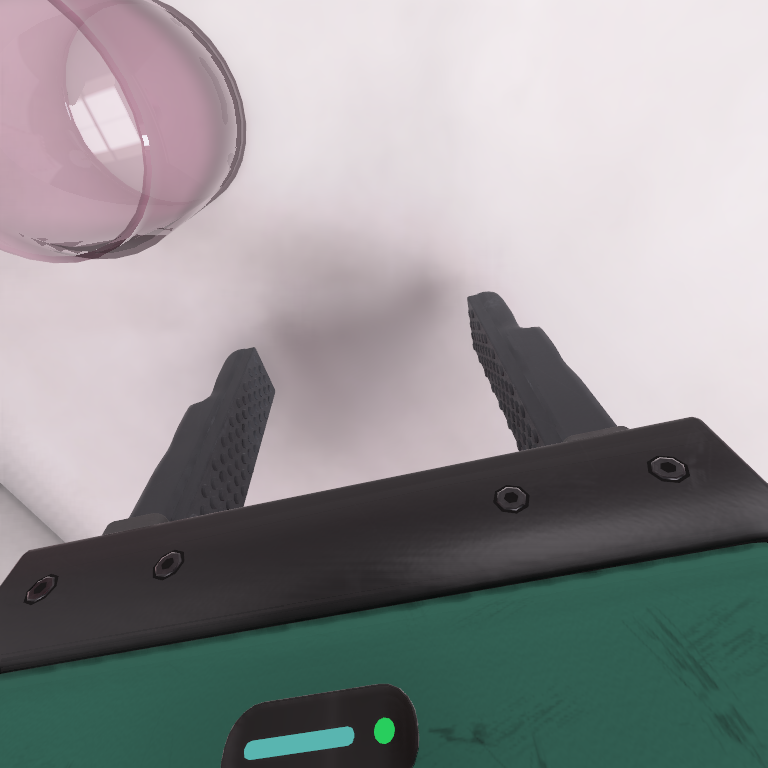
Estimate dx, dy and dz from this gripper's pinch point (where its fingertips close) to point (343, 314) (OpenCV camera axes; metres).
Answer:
(-0.011, -0.017, 0.037)

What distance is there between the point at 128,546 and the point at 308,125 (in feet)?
0.464

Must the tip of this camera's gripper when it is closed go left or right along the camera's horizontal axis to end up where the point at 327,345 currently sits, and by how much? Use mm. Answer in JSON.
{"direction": "left", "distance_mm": 20}

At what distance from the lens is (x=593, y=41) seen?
140mm

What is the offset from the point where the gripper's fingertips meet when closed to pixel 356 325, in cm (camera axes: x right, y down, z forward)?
(-0.6, -1.3, 4.1)

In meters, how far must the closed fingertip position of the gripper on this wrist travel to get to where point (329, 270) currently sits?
0.045

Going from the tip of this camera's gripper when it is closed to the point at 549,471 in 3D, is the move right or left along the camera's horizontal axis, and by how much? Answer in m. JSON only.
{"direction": "right", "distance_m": 0.030}

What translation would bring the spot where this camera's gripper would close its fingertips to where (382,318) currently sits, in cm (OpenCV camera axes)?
(0.6, -1.6, 3.9)

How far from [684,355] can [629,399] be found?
0.106 ft

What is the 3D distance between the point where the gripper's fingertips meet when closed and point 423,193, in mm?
63

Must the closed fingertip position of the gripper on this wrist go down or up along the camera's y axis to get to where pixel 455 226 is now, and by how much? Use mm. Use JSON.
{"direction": "up", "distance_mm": 49}

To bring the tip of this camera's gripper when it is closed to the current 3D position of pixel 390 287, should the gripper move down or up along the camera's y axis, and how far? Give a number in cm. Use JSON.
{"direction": "up", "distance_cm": 2.8}

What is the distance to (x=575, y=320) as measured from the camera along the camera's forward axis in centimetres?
19.7

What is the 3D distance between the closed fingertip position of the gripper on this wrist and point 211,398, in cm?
5.4

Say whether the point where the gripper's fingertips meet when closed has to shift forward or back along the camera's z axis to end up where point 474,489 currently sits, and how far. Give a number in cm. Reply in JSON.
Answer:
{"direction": "back", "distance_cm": 9.0}

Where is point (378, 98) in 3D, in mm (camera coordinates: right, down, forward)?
(-2, -96, 145)

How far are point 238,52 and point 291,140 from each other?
2.8 centimetres

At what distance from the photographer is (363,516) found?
62mm

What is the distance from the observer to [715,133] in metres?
0.156

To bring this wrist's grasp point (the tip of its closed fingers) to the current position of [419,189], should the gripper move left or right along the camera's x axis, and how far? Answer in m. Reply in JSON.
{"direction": "right", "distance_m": 0.020}
